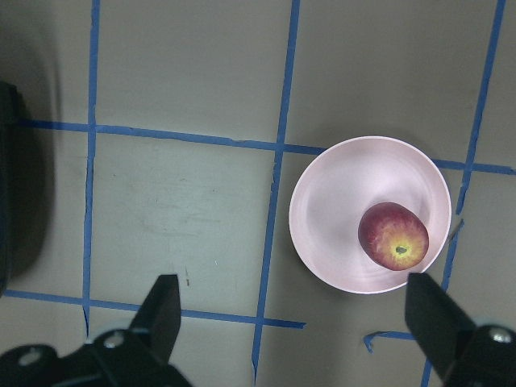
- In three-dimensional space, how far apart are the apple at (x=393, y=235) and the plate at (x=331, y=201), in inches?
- Estimated: 3.6 inches.
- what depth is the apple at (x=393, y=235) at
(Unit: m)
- Approximately 0.417 metres.
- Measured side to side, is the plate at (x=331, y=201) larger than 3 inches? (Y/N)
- Y
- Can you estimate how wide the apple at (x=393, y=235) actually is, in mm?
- I'd put it at 82 millimetres.
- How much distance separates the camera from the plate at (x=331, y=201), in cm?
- I'd estimate 48.0 centimetres.
